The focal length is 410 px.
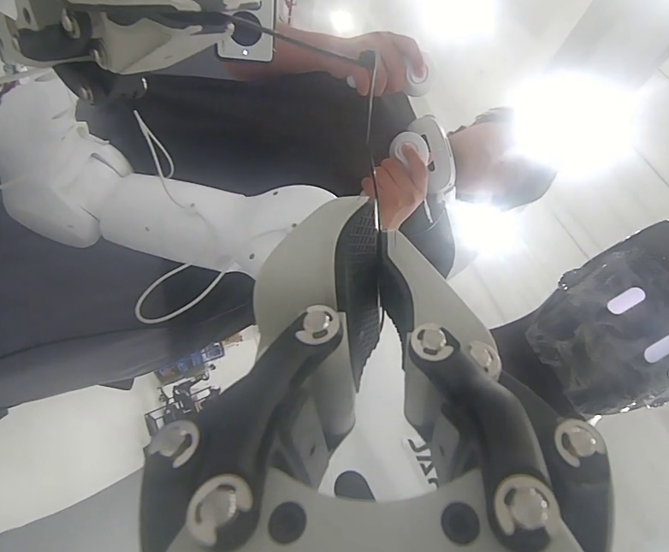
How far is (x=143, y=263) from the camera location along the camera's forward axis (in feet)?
1.852

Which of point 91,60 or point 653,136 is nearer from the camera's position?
point 91,60

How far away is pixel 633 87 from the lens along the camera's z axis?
4300mm

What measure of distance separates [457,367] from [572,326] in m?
0.354

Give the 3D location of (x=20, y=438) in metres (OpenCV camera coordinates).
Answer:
(-1.922, 0.993, 2.694)

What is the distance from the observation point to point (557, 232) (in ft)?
16.315

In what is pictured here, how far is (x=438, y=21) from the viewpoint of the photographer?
5.735m

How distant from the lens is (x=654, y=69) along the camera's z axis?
4064mm

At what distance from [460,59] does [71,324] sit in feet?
21.633

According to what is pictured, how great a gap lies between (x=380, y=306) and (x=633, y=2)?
5818mm

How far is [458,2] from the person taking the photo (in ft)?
17.636

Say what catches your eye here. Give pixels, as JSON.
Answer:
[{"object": "zip tie", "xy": [371, 148]}]

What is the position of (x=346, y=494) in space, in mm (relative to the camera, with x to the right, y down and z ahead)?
(8, 145, 283)

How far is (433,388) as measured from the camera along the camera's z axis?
8.1 cm

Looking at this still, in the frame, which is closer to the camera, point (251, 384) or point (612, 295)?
point (251, 384)

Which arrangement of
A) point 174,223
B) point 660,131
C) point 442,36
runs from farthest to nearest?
1. point 442,36
2. point 660,131
3. point 174,223

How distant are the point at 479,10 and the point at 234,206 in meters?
6.391

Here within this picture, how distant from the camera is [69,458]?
10.517 ft
